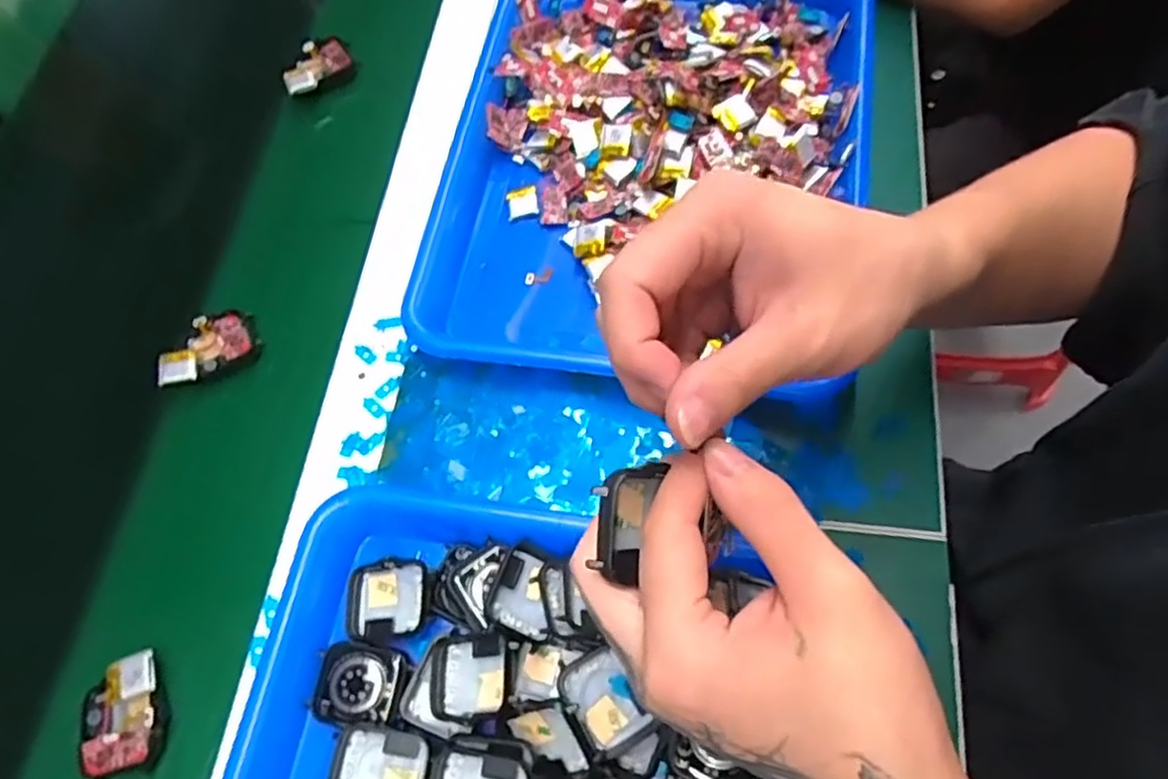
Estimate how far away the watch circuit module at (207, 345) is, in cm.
41.5
